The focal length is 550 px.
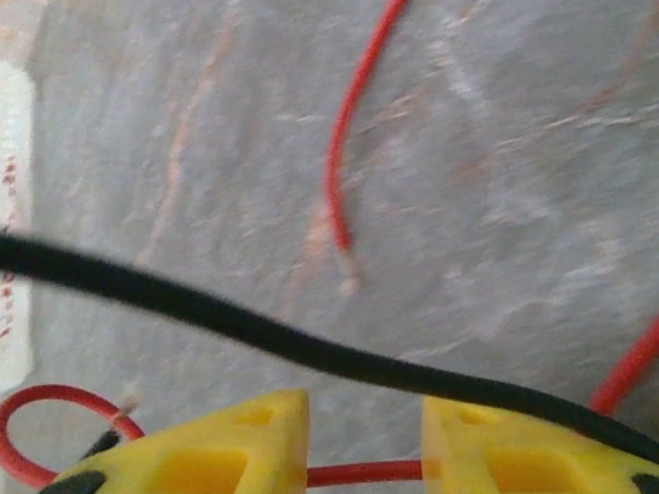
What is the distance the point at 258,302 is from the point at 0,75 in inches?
16.92

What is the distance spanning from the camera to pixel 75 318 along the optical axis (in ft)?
1.206

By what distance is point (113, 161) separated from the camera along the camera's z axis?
0.317m

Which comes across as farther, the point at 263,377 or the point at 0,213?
the point at 0,213

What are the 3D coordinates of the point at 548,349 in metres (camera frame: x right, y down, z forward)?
(0.041, 0.019, 0.102)

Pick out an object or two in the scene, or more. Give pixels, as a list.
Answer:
- red strand (363, 474)

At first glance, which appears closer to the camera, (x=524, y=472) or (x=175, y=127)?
(x=524, y=472)

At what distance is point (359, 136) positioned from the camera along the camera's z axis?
0.479 ft

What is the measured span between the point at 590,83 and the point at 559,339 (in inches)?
1.85

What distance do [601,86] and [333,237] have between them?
8.1cm

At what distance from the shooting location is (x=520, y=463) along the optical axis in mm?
72

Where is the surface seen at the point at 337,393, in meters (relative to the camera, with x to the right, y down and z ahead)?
(0.003, 0.039, 0.151)

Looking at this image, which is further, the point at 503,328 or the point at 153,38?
the point at 153,38

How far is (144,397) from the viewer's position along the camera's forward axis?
26.5 cm

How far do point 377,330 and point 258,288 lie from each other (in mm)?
59

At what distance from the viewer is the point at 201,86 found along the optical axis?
228mm

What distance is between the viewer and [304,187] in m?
0.166

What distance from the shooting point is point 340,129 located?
15.3 cm
